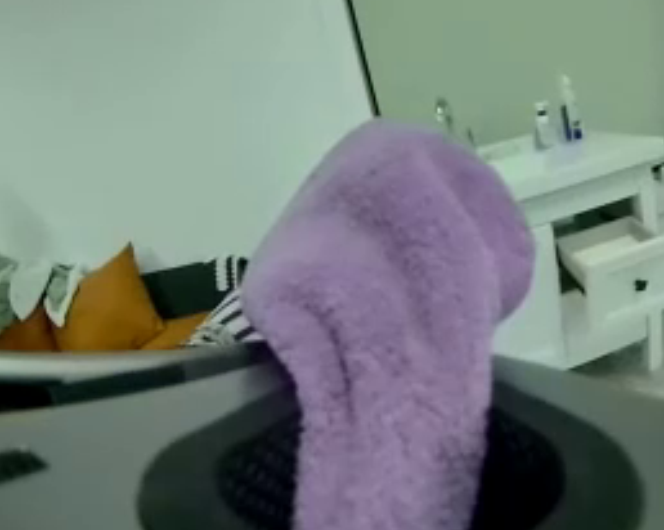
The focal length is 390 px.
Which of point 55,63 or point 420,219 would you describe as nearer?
point 420,219

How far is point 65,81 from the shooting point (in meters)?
1.38

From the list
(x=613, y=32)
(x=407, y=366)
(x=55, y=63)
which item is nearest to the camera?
(x=407, y=366)

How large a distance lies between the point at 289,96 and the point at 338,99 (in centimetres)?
17.8

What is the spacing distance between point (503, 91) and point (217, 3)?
3.879 feet

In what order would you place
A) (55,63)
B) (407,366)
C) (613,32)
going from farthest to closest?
(55,63), (613,32), (407,366)

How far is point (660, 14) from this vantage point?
1.13 metres

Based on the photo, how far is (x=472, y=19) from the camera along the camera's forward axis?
125.8cm

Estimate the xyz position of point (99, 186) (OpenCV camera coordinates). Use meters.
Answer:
(-0.970, -0.273, 1.528)

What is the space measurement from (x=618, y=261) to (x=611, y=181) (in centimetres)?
27.2

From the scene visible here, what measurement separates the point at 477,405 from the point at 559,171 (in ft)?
3.10

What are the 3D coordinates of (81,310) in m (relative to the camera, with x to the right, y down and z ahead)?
(-0.973, 0.215, 1.487)

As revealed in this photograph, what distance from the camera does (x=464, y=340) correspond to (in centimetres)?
8.2

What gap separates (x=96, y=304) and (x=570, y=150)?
5.868 feet

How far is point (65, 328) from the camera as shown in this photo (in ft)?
4.87

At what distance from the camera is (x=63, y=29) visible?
4.279ft

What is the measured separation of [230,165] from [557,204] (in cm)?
112.2

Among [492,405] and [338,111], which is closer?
[492,405]

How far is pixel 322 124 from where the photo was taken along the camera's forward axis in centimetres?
132.4

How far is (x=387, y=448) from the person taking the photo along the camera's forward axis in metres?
0.08

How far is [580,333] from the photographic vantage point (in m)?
1.04

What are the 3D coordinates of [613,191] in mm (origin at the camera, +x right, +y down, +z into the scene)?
(751, -159, 868)

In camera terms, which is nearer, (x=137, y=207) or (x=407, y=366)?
(x=407, y=366)
